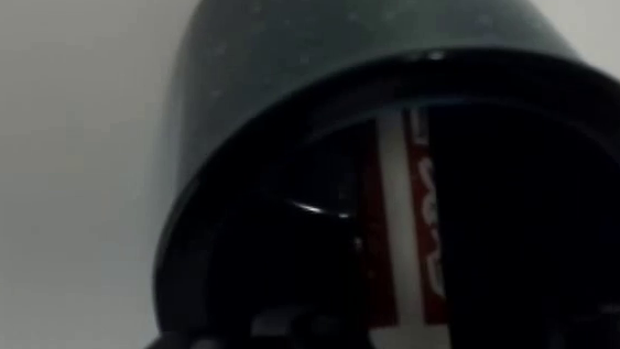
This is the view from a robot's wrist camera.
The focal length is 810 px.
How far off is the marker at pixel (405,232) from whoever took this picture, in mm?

approx. 167mm

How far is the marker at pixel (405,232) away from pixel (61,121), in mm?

approx. 107mm

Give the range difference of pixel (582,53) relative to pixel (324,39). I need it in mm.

approx. 96mm

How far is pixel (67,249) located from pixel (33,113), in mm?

approx. 48mm

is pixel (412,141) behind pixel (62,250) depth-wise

nope

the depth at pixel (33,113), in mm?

approx. 219mm

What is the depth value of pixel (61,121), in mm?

approx. 221mm

